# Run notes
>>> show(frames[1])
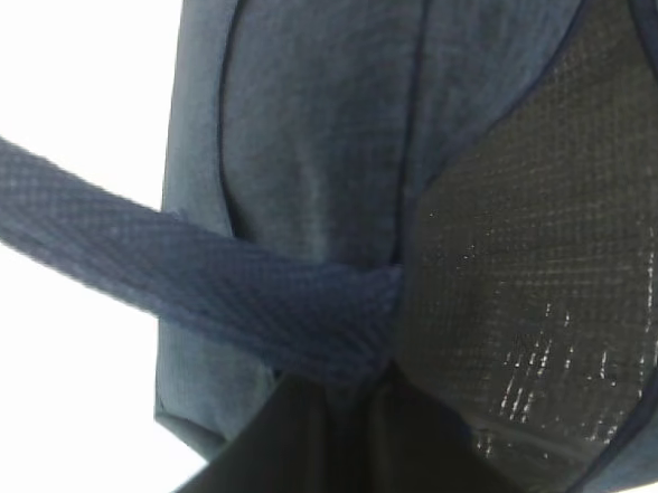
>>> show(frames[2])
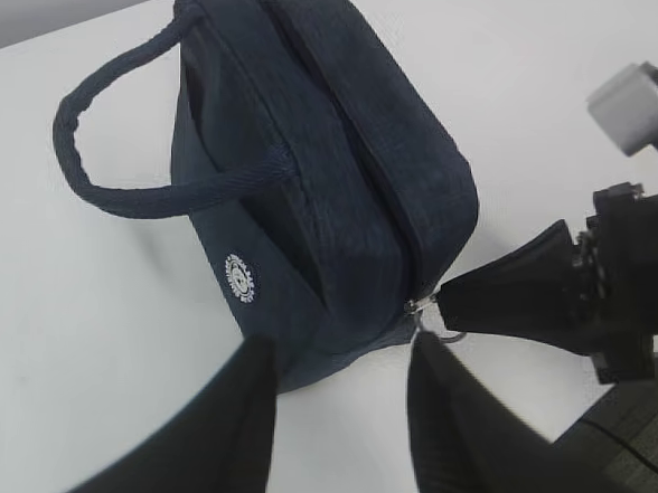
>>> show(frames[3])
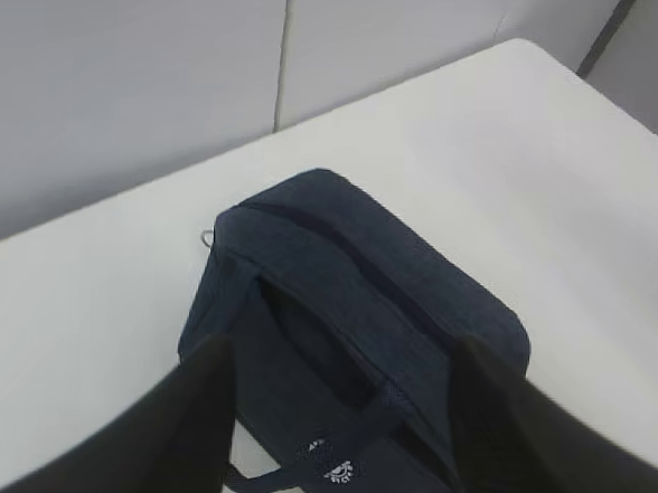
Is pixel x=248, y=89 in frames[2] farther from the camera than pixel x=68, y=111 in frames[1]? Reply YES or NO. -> NO
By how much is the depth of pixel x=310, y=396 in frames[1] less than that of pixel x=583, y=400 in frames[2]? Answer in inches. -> 12.8
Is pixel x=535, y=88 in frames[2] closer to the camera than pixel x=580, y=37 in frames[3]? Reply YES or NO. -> YES
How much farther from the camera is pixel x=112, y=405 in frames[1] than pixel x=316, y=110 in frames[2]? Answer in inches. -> 2.6
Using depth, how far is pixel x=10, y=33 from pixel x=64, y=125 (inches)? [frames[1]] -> 2.6
